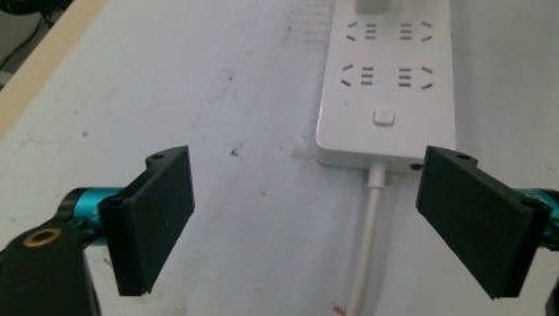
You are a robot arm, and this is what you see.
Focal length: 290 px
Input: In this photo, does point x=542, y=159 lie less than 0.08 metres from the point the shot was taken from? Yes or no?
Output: No
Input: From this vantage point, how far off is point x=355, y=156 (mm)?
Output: About 187 millimetres
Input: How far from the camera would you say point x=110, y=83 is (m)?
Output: About 0.291 metres
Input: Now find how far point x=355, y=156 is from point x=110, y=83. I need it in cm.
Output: About 25.7 centimetres
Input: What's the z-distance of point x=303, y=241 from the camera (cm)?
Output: About 19.5 centimetres
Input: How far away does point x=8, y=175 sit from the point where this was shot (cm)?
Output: About 26.8 centimetres
